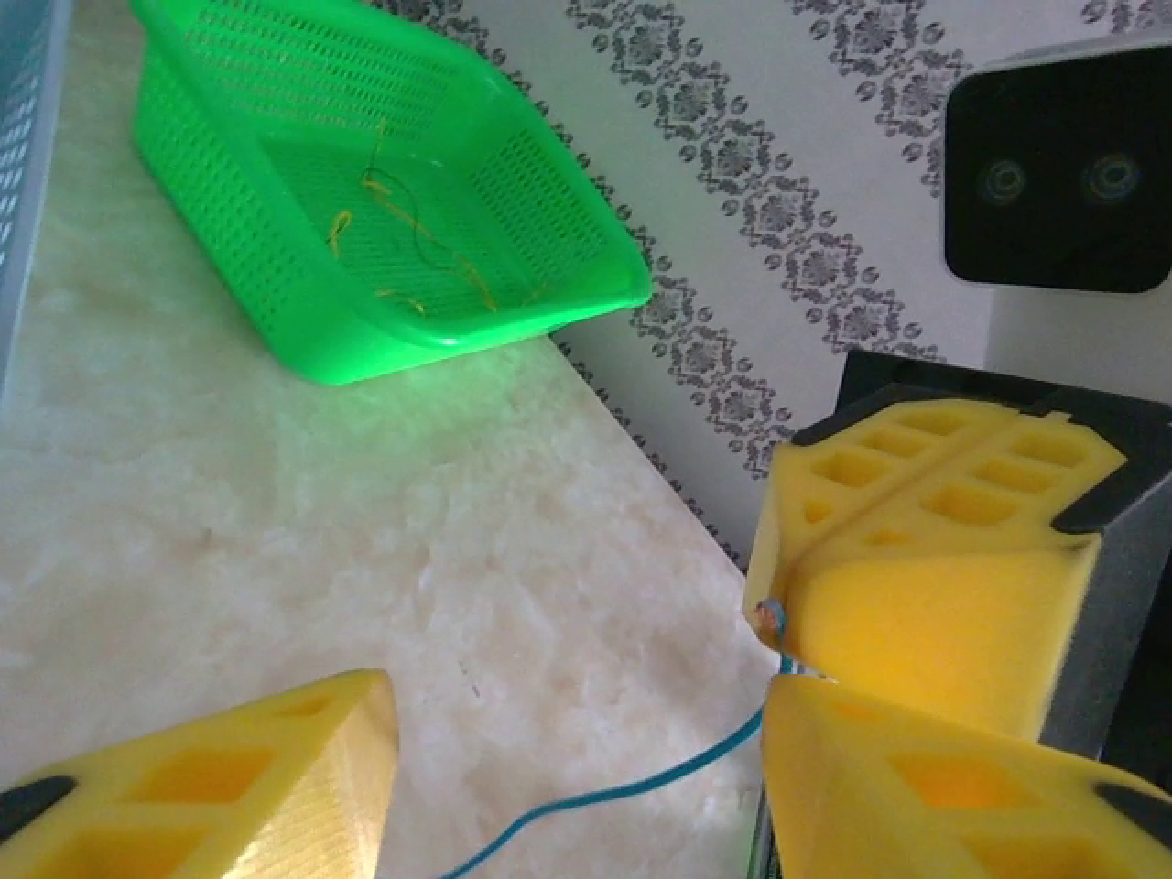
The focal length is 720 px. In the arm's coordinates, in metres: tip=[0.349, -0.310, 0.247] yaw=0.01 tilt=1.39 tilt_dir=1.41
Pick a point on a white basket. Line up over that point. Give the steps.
White basket: pixel (33, 86)
Spot straight below the gripper: below the picture
Offset right in the picture: about -0.167 m
Offset up in the picture: about 0.262 m
Picture right, in the arm's axes = (cos(yaw), sin(yaw)) = (cos(0.01), sin(0.01)) = (1.000, 0.010)
Picture up, in the arm's axes = (-sin(yaw), cos(yaw)) = (-0.010, 1.000)
Move = offset right * picture right + offset up * picture up = -0.167 * (1.000, 0.010) + 0.262 * (-0.010, 1.000) = (-0.170, 0.260) m
Target = tip + move = (0.349, -0.310) + (-0.170, 0.260) = (0.179, -0.050) m
Length of the move = sqrt((-0.170)^2 + 0.260^2) = 0.311 m
Already lined up (within 0.02 m)? 0.311 >= 0.02, so no
